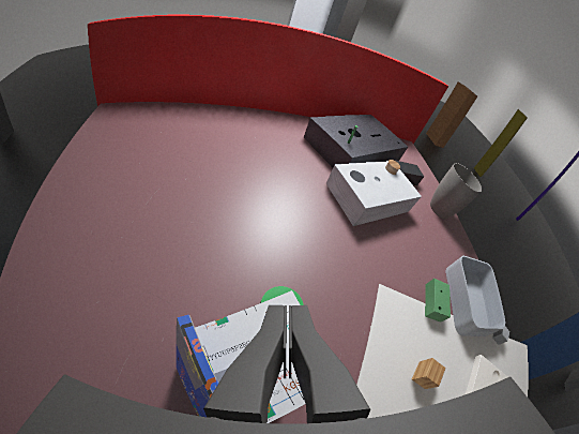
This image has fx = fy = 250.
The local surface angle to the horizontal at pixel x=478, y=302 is 1 degree.
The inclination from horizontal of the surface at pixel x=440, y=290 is 1 degree.
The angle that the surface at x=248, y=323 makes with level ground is 0 degrees.
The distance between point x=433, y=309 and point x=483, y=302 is 18.0cm.
